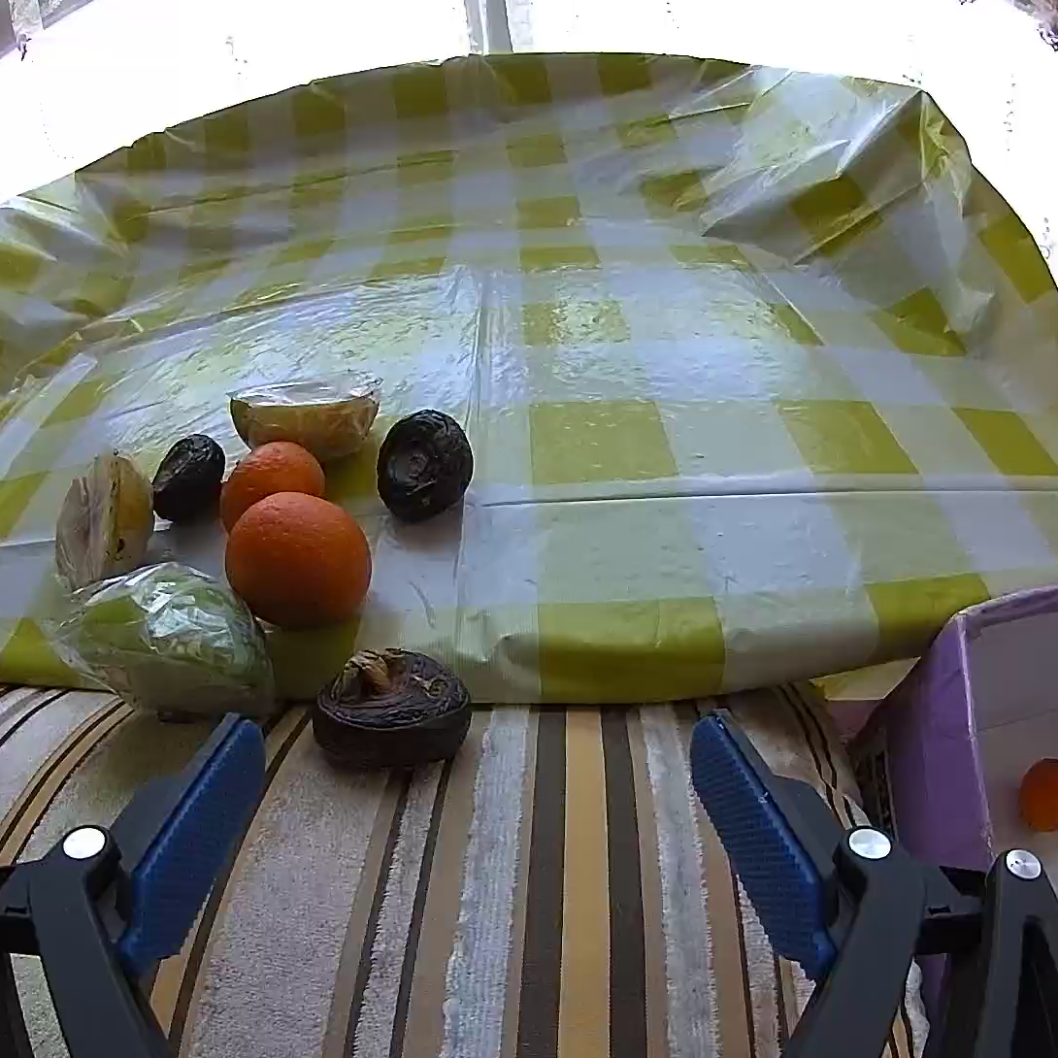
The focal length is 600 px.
> Give your best guess for how wide the dark round fruit located at (423,459) is.
[a] 0.02m
[b] 0.04m
b
> Where along the depth axis is the striped cushion, counting from the camera?
[a] 0.10m
[b] 0.22m
[c] 0.46m
a
> Estimate the camera's range to the purple-rimmed white box.
[a] 0.23m
[b] 0.12m
[c] 0.42m
[d] 0.07m
b
> The dark round fruit located at (423,459) — depth?
[a] 0.21m
[b] 0.42m
a
